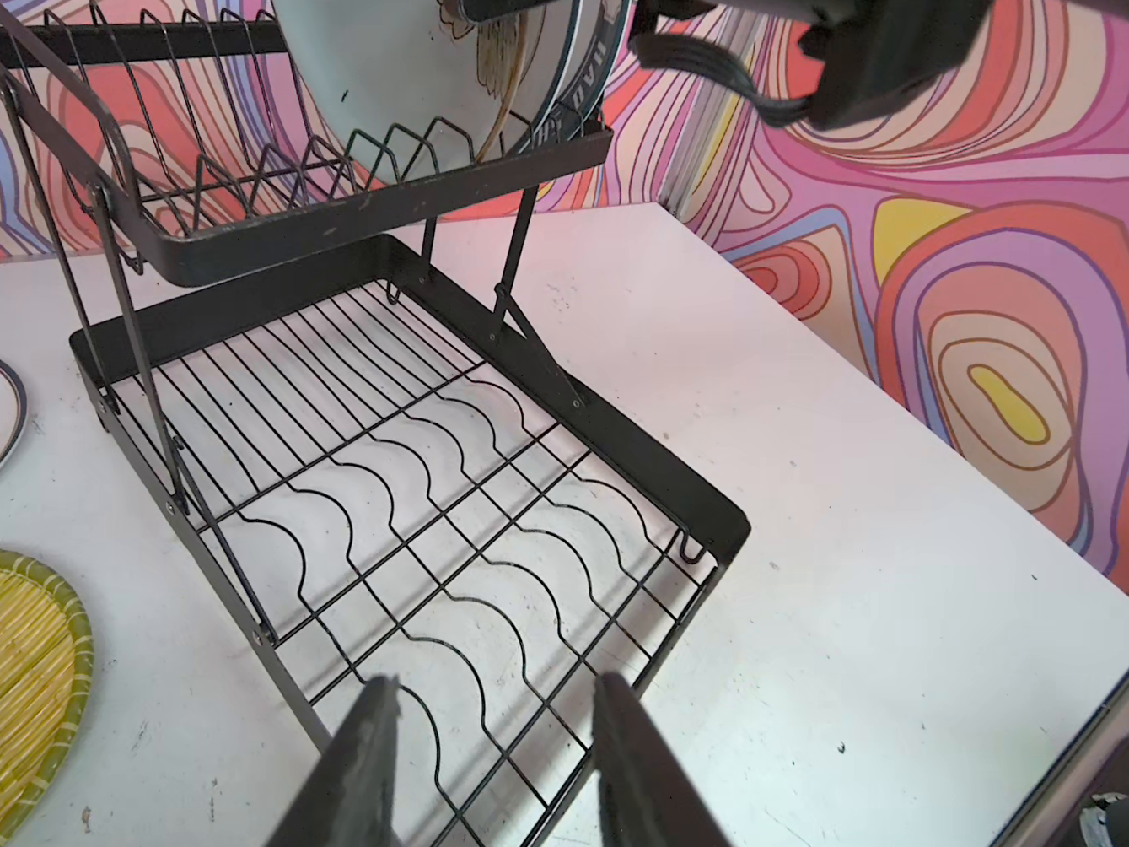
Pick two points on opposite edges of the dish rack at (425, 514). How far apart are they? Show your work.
True size: about 46.9 cm
Opposite edges: (261, 14), (549, 832)
Apparent size = sqrt((549 - 261)^2 + (832 - 14)^2) = 867 px
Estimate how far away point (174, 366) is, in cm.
46.8
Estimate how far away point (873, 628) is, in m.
0.430
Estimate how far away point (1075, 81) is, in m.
0.520
